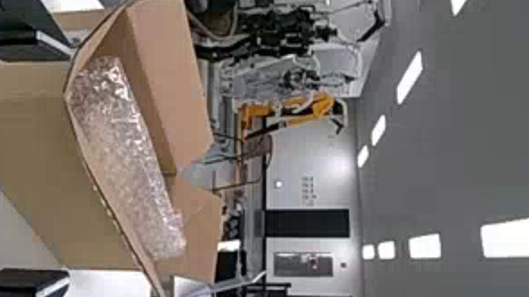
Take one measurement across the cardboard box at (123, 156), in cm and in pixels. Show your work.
Real size ≈ 25.4 cm
Edge pixels: (1, 189), (210, 134)
Size in pixels = sqrt((210 - 1)^2 + (189 - 134)^2) = 216 px
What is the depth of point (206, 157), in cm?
449.3
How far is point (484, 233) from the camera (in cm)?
348.3
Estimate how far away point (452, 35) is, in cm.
413.6
